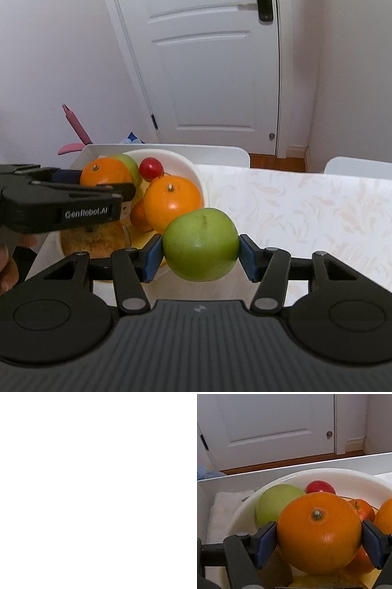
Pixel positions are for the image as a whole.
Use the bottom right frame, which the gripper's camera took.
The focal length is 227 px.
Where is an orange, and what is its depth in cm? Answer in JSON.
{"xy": [319, 532], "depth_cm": 12.1}
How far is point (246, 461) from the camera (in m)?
1.348
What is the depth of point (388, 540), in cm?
10.7
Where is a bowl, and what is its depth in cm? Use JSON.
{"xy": [353, 477], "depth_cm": 24.1}
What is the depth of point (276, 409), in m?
1.126
